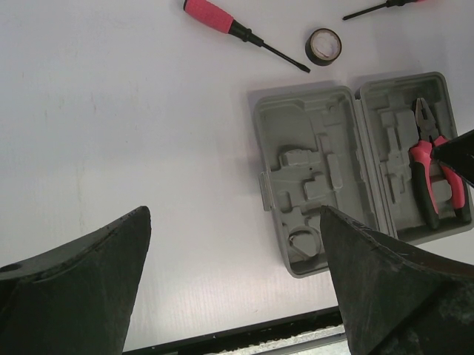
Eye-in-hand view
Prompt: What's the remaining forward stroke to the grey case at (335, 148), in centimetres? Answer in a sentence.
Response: The approach depth from the fingertips to the grey case at (335, 148) is about 16.4cm.

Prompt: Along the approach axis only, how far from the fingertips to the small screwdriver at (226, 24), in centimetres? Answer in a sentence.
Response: Looking down the gripper's axis, the fingertips are behind the small screwdriver at (226, 24) by 25.1cm.

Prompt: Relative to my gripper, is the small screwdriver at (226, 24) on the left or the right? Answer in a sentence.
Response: Relative to the gripper, the small screwdriver at (226, 24) is on the left.

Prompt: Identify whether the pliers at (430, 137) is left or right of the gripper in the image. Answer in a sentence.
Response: With respect to the fingers, the pliers at (430, 137) is located on the right.

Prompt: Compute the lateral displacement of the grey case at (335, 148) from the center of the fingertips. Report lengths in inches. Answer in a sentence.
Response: To line the gripper up with the grey case at (335, 148), it needs to move 4.6in to the right.

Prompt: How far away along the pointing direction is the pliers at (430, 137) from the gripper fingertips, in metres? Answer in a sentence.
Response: Ignoring sideways offset, the pliers at (430, 137) is ahead of the fingertips along the approach axis by 0.180m.

